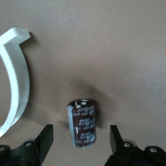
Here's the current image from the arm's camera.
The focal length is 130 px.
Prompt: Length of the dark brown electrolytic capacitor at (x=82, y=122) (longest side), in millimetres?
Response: about 53 millimetres

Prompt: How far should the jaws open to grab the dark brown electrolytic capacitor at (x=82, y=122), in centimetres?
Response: about 2.8 centimetres

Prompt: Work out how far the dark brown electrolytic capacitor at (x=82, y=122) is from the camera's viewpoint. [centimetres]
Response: about 13.5 centimetres

